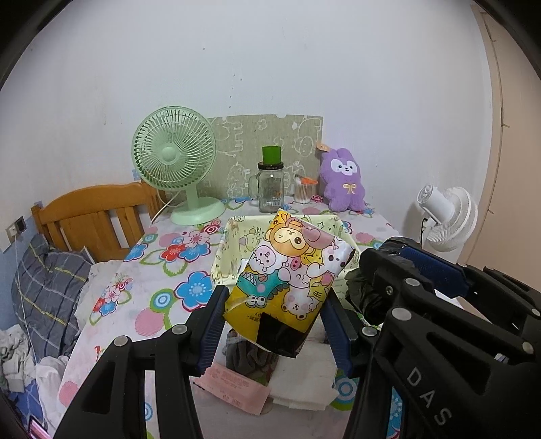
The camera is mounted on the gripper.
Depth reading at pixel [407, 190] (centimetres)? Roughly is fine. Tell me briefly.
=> From the lens, pixel [407, 190] is about 75 cm away.
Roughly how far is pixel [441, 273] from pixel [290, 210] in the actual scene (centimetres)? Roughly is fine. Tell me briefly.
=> Going straight from pixel [441, 273] to pixel [290, 210] covers 53 cm.
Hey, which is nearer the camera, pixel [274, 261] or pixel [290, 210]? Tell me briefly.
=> The nearer to the camera, of pixel [274, 261] and pixel [290, 210], is pixel [274, 261].
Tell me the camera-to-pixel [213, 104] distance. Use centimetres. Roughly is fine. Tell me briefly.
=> Pixel [213, 104] sits 54 cm from the camera.
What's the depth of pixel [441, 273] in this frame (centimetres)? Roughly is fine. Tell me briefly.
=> Pixel [441, 273] has a depth from the camera of 10 cm.
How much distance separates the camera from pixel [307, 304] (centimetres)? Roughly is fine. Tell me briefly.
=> From the viewpoint of this photo, pixel [307, 304] is 10 cm away.
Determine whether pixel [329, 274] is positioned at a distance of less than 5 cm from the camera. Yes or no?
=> No
